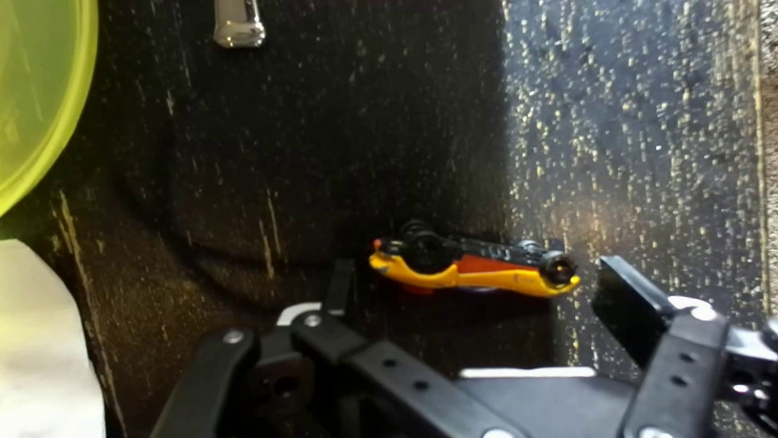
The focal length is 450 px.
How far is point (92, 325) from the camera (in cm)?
17.0
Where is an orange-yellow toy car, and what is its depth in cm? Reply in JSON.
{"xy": [433, 262], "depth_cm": 14.7}
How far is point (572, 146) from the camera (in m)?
0.17
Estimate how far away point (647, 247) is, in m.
0.18
